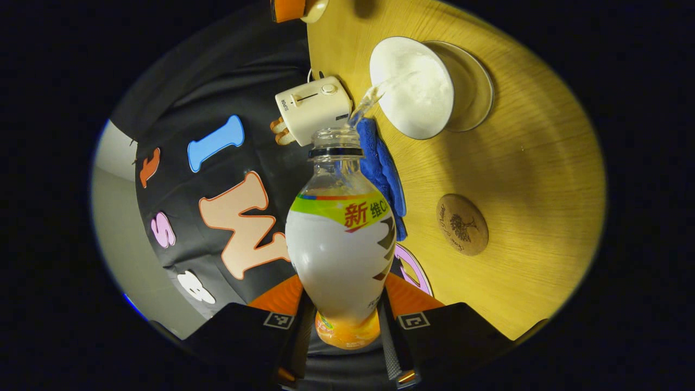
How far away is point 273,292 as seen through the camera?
8.7cm

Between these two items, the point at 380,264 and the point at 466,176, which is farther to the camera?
the point at 466,176

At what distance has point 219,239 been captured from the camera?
0.477 meters

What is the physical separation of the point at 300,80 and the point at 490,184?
2.479 feet

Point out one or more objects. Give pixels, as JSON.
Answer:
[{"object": "water bottle", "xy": [339, 244]}, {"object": "round wooden coaster", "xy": [462, 225]}, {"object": "open white teacup", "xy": [411, 87]}]

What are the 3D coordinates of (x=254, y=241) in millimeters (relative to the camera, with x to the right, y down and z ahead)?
(-322, 164, 506)

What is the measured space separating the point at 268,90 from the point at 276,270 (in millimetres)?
778

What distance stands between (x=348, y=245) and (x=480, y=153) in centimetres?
13.5

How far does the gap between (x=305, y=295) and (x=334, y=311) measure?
0.84 inches

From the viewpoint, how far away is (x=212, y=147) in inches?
19.62

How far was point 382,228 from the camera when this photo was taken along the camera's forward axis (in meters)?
0.078

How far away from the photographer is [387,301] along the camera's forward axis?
83mm

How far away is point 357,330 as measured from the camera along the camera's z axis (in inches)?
3.76

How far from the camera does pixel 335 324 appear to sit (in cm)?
9.3

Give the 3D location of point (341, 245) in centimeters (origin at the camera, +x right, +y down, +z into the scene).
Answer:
(-0.4, 2.2, 7.1)

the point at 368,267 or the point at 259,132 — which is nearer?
the point at 368,267

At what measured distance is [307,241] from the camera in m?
0.072

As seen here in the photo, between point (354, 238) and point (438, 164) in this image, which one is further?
point (438, 164)
